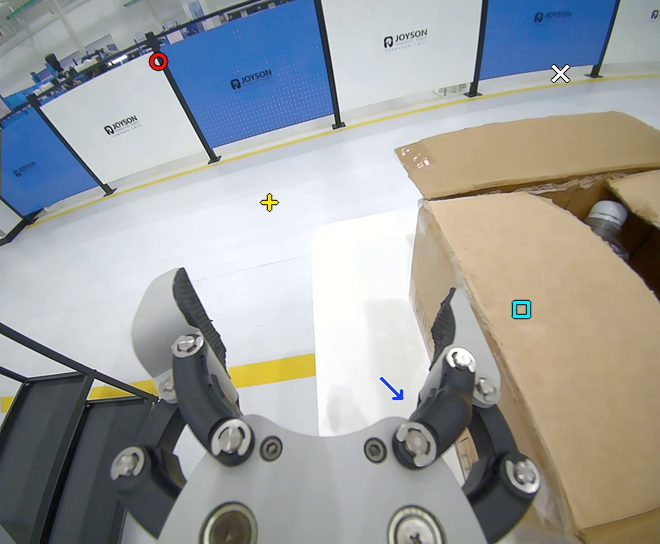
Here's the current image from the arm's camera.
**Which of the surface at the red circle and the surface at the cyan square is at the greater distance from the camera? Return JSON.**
{"value": "surface at the red circle"}

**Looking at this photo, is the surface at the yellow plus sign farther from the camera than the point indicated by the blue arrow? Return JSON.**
{"value": true}

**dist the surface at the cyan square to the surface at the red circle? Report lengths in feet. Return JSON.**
{"value_ft": 10.2}

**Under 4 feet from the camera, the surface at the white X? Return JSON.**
{"value": false}

